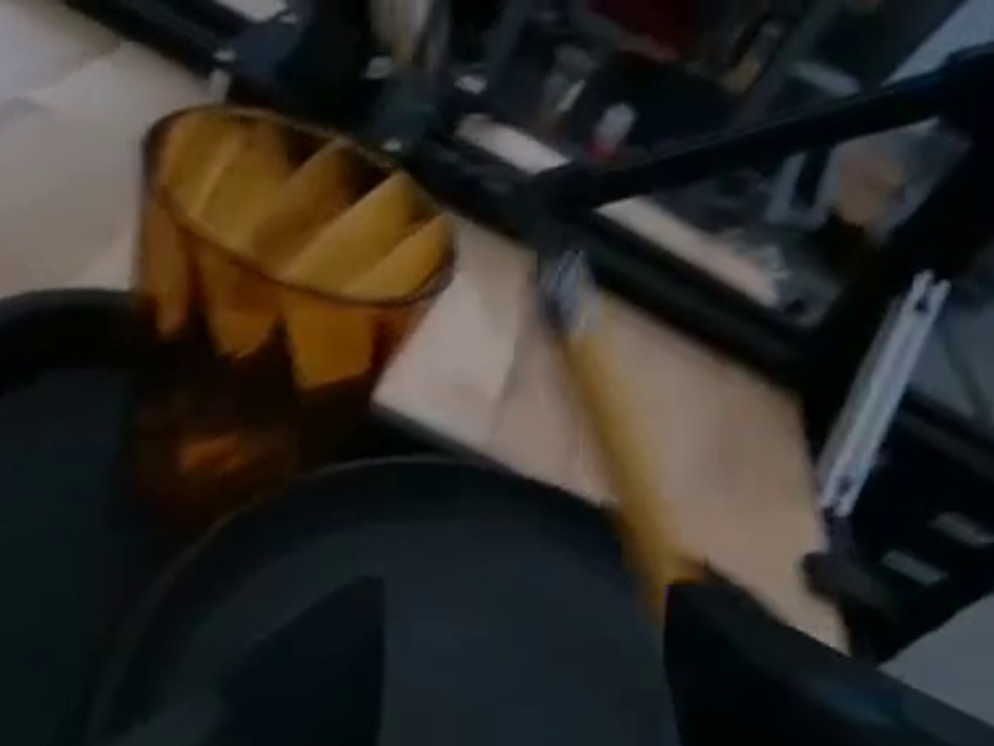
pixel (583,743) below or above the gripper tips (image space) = Below
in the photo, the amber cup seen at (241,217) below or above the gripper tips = Above
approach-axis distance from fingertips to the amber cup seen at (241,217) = 17.4 centimetres
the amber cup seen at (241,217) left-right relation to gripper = Left
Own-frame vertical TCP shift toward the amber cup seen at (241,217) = Up
